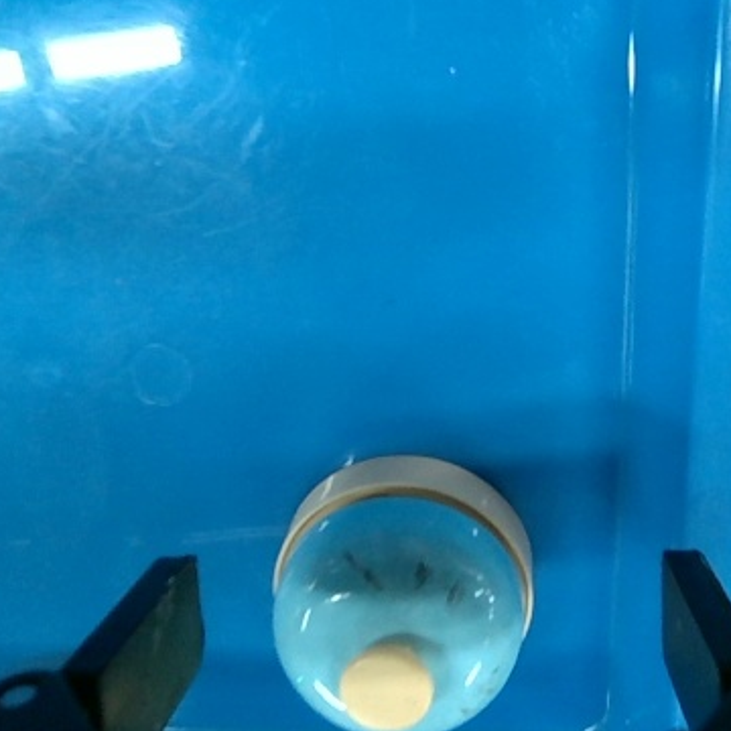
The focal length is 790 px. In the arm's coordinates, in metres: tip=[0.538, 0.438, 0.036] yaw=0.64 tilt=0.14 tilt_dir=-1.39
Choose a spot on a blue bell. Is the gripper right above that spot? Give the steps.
Blue bell: at (401, 597)
Spot straight below the gripper: (432, 555)
Error right in the picture ≈ -0.007 m
Error up in the picture ≈ -0.007 m
Picture right, in the arm's axes = (cos(yaw), sin(yaw)) = (cos(0.64), sin(0.64)) = (0.802, 0.597)
Picture up, in the arm's axes = (-sin(yaw), cos(yaw)) = (-0.597, 0.802)
Move = error right · picture right + error up · picture up = -0.007 · (0.802, 0.597) + (-0.007) · (-0.597, 0.802) = (-0.001, -0.010) m
Goal = tip + move = (0.538, 0.438) + (-0.001, -0.010) = (0.537, 0.428) m
Length of the move = √((-0.001)² + (-0.010)²) = 0.010 m
Lined up (within 0.02 m)? 0.010 < 0.02, so yes
